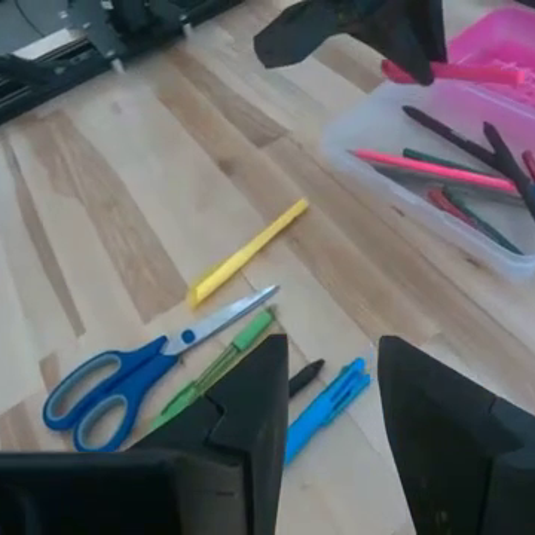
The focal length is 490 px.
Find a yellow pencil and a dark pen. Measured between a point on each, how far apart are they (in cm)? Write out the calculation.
Yellow pencil: at (216, 277), depth ≈ 39.8 cm
Dark pen: at (302, 379), depth ≈ 33.6 cm
Gap in the image plane ≈ 9.8 cm
Depth gap = 39.8 - 33.6 = 6.2 cm
Straight-line distance = √(gap in the image plane² + depth gap²) = √(9.8² + 6.2²) = 11.6 cm
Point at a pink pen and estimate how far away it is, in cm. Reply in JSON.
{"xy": [394, 73], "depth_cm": 34.6}
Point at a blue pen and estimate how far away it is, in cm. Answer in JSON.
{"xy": [351, 381], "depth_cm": 32.4}
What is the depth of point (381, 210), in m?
0.416
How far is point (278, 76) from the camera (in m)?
0.559
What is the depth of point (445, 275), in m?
0.367
